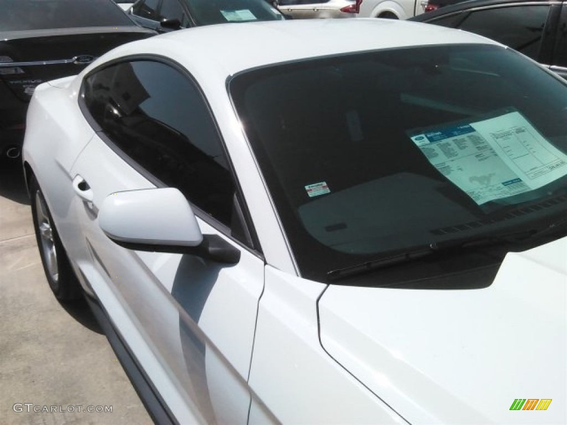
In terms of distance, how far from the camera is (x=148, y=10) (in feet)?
26.1

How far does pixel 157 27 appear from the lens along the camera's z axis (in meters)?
7.31

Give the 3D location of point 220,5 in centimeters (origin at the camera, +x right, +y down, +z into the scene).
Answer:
(-76, -252, 721)

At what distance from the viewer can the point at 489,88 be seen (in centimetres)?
214

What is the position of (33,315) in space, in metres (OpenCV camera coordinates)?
(-1.35, 0.56, 3.21)

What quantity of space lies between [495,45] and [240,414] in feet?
5.98

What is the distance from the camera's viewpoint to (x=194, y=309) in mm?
1613

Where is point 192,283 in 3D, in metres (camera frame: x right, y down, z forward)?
(-0.25, 0.20, 1.66)

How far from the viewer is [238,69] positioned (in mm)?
1858

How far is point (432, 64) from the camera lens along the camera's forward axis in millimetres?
2119

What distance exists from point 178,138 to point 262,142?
1.57ft

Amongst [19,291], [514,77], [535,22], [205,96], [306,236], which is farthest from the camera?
[535,22]

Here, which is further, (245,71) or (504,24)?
(504,24)

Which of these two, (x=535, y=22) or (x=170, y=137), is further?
(x=535, y=22)

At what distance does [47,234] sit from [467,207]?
243cm

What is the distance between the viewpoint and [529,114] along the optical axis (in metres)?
2.07

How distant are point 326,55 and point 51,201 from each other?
1.57 meters

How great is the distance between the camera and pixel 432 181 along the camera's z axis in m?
1.73

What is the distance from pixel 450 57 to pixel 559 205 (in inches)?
29.1

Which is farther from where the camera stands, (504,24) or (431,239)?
(504,24)

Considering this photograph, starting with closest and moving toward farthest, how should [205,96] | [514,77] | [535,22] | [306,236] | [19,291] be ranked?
[306,236] < [205,96] < [514,77] < [19,291] < [535,22]

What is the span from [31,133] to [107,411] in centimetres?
155

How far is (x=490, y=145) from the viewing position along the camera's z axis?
186 cm
